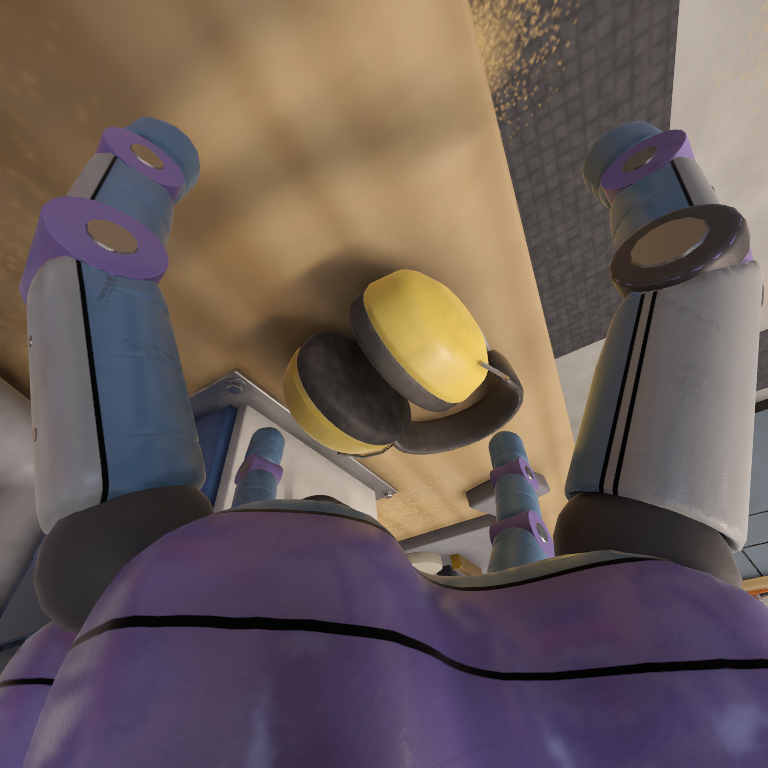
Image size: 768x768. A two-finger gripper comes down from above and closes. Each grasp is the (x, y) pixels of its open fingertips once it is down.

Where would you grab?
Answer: [[365, 375], [499, 290]]

